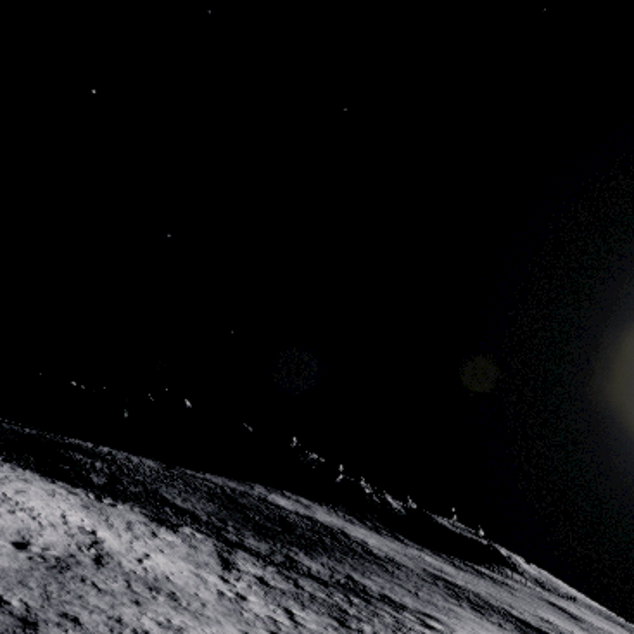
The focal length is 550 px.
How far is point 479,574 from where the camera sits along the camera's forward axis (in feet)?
173

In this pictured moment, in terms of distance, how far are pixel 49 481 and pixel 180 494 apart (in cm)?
978

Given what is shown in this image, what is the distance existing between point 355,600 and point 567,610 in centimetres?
4271

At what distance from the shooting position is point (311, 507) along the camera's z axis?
54.2 m

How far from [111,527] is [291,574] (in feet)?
26.8

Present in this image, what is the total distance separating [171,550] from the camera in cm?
2192

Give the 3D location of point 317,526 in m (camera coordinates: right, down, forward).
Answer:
(0.22, 16.94, 42.63)

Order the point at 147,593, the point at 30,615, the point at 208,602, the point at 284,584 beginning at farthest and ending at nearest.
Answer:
1. the point at 284,584
2. the point at 208,602
3. the point at 147,593
4. the point at 30,615

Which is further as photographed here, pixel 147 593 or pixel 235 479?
pixel 235 479

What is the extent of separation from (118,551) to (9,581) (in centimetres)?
731

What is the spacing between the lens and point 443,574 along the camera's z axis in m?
42.8

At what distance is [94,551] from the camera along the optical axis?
1762 centimetres

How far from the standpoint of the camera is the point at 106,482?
34419mm

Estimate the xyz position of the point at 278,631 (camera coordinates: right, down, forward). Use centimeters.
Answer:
(-99, 890, 1487)

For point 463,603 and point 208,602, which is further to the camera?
point 463,603

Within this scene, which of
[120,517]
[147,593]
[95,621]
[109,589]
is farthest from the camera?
[120,517]

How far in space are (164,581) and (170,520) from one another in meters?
13.4

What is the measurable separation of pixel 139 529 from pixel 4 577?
1255cm

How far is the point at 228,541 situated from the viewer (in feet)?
94.2

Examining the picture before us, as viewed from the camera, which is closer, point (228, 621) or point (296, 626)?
point (228, 621)

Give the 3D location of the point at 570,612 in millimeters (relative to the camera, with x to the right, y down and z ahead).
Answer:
(27141, 31958, 52508)

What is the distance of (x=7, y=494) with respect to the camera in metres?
21.6

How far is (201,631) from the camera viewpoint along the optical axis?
12.3 metres
